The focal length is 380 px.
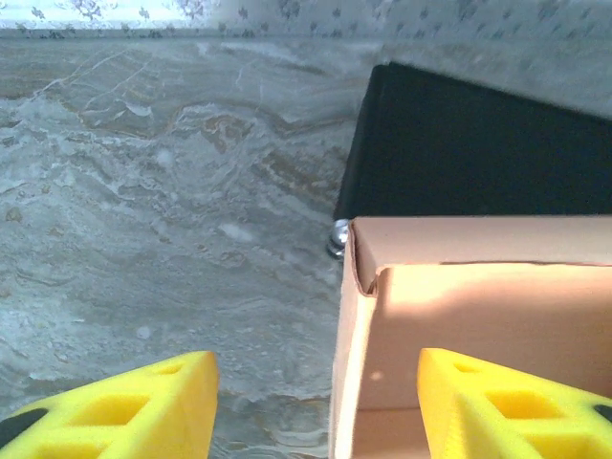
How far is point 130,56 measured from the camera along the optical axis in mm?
430

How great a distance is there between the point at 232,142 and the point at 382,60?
0.219m

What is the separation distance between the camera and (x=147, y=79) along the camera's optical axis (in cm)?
41.8

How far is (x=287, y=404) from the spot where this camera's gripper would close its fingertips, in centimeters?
22.4

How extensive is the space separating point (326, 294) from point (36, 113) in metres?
0.352

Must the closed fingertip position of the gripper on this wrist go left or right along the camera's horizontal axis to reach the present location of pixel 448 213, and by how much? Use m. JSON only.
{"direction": "right", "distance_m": 0.109}

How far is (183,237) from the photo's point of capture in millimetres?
342

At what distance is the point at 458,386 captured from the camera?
7.0 centimetres

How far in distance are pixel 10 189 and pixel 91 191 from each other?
74mm

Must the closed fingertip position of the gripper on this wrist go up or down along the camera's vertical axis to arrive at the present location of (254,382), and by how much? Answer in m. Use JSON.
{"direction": "down", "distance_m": 0.086}

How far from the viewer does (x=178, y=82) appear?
0.420m

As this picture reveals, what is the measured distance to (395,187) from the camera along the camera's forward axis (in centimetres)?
30.7

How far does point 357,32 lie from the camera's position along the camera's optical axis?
1.617ft

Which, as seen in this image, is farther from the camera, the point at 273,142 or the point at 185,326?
the point at 273,142

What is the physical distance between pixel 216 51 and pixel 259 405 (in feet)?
1.278

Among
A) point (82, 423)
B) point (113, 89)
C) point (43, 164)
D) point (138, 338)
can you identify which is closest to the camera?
point (82, 423)

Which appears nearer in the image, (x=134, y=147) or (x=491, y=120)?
(x=491, y=120)

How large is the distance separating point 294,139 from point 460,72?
0.238m

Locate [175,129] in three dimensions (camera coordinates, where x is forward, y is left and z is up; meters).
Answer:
(0.391, 0.142, 0.105)

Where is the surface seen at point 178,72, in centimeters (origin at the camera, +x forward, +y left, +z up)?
(42.6, 15.1, 18.0)

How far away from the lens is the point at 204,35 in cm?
47.2

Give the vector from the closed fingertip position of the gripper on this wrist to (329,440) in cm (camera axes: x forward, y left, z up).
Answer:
(19.0, -1.3, -12.5)

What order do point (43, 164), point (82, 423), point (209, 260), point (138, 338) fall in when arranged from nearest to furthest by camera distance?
1. point (82, 423)
2. point (138, 338)
3. point (209, 260)
4. point (43, 164)

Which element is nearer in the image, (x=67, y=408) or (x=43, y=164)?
(x=67, y=408)

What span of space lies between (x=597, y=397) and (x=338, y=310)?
0.265 metres

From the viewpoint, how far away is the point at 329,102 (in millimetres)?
425

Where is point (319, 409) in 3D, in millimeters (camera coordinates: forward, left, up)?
(292, -7, -141)
